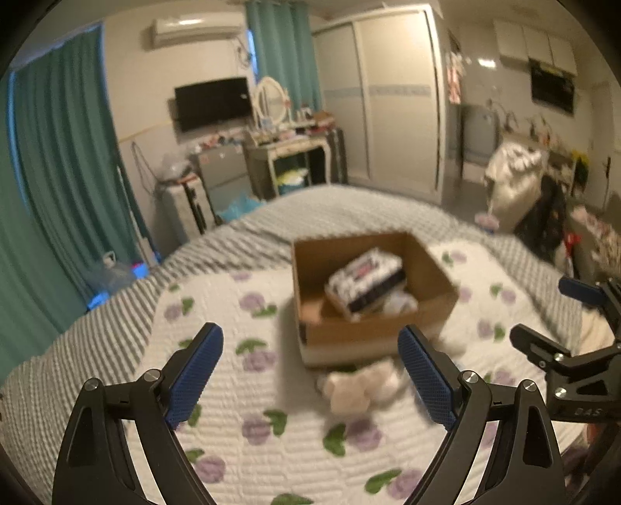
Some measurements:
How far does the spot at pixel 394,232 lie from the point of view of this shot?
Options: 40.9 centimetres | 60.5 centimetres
40.9 centimetres
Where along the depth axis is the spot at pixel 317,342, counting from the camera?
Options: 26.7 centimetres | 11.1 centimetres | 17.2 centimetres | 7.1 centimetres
26.7 centimetres
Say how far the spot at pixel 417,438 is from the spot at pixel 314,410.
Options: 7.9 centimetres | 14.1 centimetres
14.1 centimetres
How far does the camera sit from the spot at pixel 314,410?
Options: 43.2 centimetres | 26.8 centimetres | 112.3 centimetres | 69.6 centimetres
26.8 centimetres
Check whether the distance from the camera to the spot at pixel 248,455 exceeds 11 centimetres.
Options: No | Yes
Yes
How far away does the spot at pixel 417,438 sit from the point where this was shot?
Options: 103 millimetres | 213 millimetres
213 millimetres
